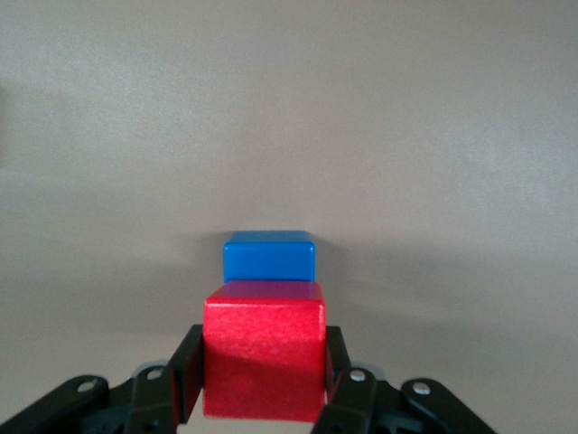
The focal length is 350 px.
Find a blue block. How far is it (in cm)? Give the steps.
Location: (256, 255)
Edges: (223, 257), (314, 255)
Size in pixels = √((314 - 223)² + (257 - 255)²) = 91 px
Actual size ≈ 4.8 cm
Depth = focal length · actual size / size in pixels = 350 · 4.8 / 91 = 18.5 cm
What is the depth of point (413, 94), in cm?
22.8
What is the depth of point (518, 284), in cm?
24.6
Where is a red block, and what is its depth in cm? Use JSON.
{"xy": [264, 325], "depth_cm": 14.3}
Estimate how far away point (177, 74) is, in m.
0.219
